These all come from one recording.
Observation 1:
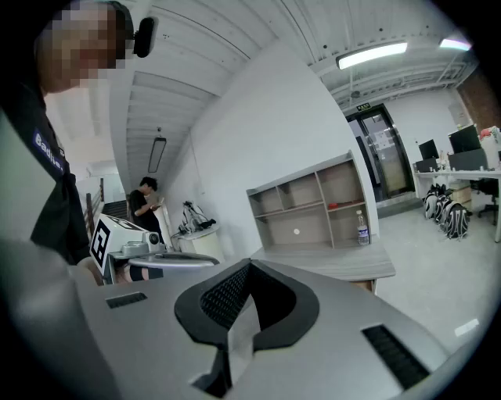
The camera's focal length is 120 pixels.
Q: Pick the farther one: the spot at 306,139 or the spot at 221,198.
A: spot at 221,198
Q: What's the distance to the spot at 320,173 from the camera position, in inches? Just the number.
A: 31.6
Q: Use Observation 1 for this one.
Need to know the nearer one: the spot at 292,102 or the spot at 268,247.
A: spot at 292,102
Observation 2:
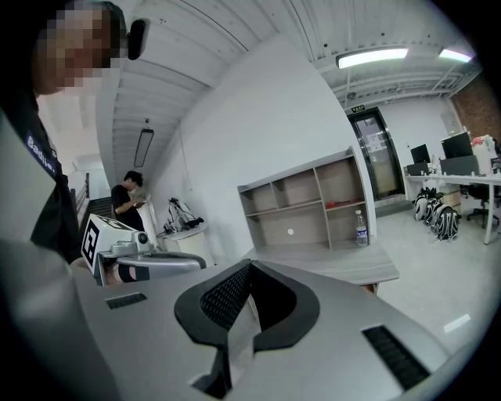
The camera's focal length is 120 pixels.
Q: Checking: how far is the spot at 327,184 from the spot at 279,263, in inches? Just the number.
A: 25.1
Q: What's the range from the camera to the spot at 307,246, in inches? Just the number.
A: 32.8
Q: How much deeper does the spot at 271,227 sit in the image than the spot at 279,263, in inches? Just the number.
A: 12.0
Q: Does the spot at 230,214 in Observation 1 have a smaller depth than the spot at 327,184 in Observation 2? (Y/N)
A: N.
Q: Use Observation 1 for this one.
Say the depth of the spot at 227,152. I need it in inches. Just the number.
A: 54.5
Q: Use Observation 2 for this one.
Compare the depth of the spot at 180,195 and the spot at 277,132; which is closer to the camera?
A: spot at 277,132
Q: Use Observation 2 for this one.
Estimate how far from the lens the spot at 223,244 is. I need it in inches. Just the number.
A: 58.1
